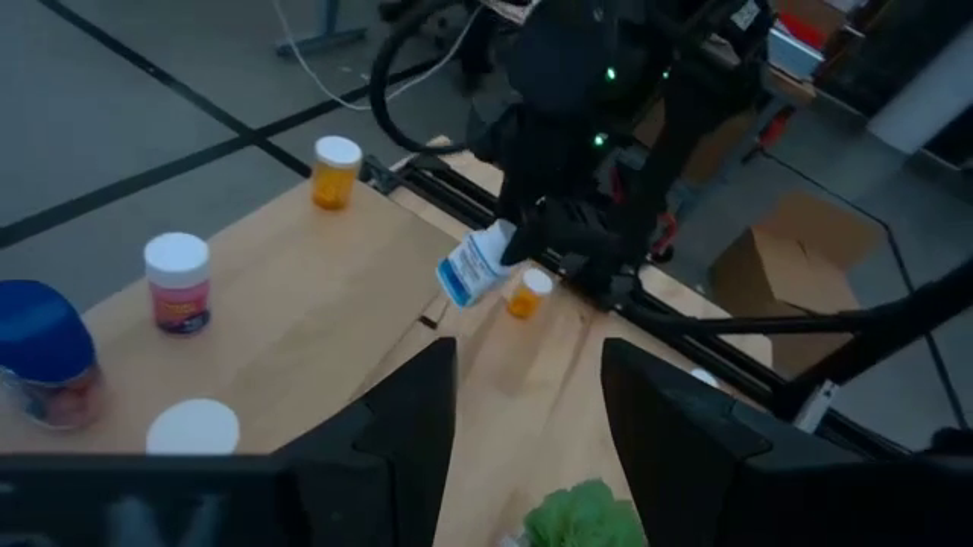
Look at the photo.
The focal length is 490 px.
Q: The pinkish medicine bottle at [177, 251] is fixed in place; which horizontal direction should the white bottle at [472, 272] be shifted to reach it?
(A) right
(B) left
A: B
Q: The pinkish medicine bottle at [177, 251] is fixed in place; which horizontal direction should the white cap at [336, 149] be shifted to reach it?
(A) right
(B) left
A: B
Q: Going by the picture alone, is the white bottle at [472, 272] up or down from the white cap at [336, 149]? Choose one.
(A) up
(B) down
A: B
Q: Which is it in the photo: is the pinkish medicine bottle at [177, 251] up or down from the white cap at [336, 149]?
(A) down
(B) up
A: A
